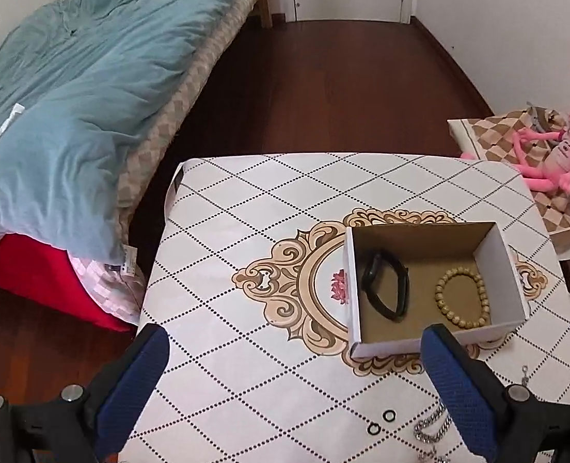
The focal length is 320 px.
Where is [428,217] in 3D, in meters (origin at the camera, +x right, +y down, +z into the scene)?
(0.193, -0.020, 0.398)

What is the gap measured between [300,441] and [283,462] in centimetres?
2.9

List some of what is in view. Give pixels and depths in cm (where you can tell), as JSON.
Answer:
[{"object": "blue duvet", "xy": [74, 101], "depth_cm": 39.9}, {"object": "white cardboard box", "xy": [510, 269], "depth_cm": 27.0}, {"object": "black wristband", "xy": [386, 287], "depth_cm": 34.7}, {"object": "wooden bead bracelet", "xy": [462, 300]}, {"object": "thick silver chain", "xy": [432, 426]}]

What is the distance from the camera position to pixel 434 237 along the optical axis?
324 millimetres

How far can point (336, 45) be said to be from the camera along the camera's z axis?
167.9 centimetres

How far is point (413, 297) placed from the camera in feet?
1.101

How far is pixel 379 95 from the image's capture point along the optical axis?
133.4cm

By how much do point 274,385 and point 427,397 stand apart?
6.34 inches

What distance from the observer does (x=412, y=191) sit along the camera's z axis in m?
0.424

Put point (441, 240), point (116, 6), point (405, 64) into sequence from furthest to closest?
point (405, 64) > point (116, 6) > point (441, 240)

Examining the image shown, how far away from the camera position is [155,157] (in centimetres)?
57.9

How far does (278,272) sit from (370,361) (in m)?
0.148

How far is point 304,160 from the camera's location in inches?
18.67

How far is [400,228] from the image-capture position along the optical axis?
12.35 inches

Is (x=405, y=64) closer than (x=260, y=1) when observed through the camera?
Yes

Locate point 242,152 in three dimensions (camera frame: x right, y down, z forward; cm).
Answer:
(-16.2, -30.1, 117.2)

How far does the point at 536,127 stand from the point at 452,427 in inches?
37.31

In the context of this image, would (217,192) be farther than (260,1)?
No
